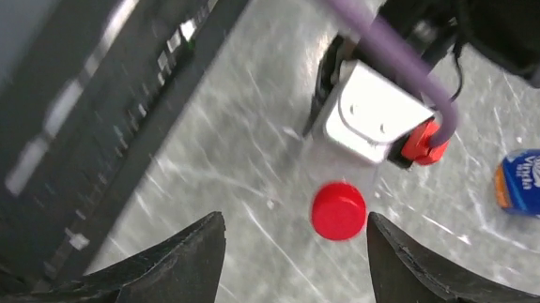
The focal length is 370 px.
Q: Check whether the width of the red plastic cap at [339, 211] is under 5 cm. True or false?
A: true
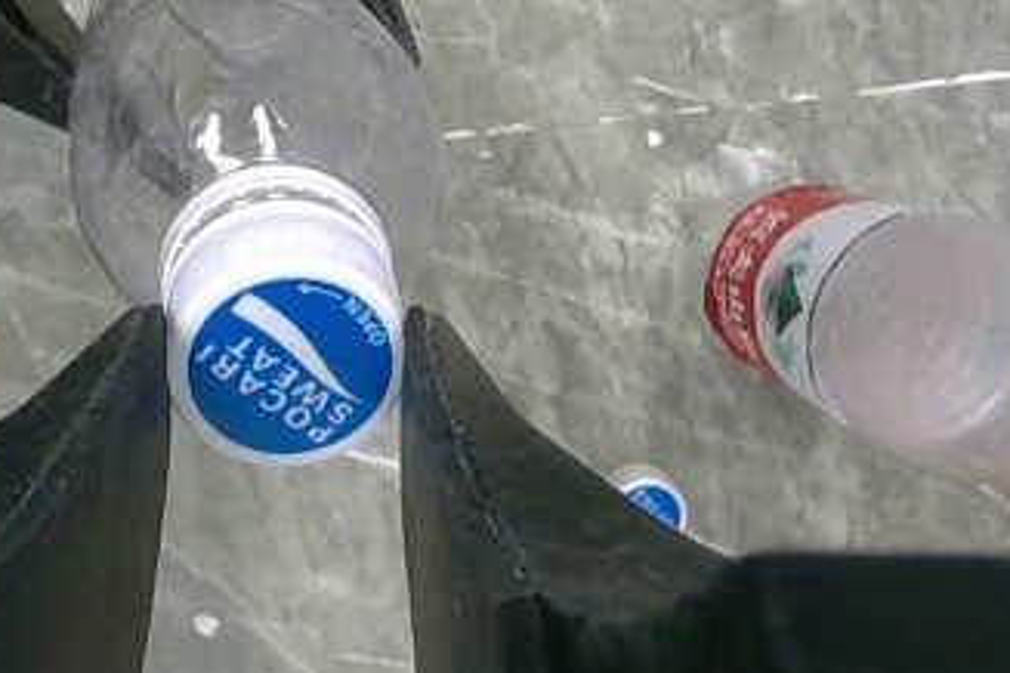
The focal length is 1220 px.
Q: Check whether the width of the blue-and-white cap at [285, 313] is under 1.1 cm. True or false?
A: false
